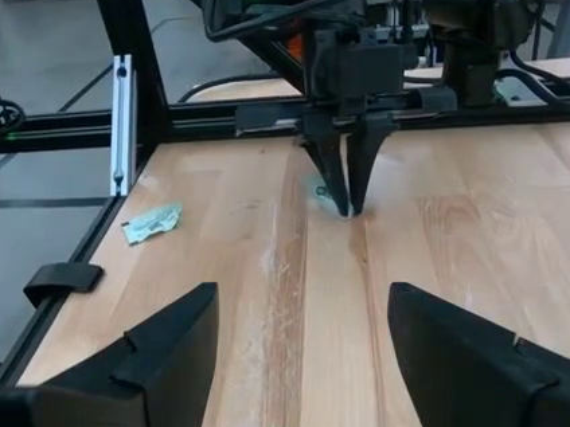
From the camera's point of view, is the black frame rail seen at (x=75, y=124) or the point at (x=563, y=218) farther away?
the black frame rail seen at (x=75, y=124)
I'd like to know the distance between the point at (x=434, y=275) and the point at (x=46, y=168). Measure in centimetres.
229.5 cm
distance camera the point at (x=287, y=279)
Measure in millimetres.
322 mm
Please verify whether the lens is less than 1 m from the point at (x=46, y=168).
no
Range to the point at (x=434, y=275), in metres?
0.315 m
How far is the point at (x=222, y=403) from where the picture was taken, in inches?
9.7 in
